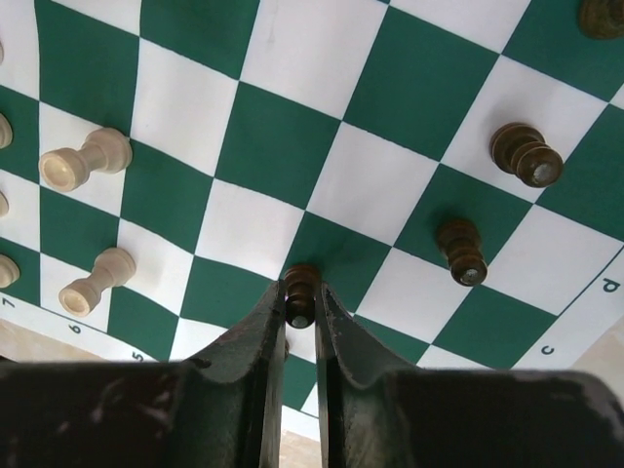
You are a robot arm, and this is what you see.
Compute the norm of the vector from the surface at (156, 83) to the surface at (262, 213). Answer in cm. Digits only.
6
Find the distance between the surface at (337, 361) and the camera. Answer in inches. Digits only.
3
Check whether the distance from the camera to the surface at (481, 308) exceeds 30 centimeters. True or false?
false
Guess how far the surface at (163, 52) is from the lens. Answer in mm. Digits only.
129
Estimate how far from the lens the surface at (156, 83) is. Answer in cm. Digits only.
13
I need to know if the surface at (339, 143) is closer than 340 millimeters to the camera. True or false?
true
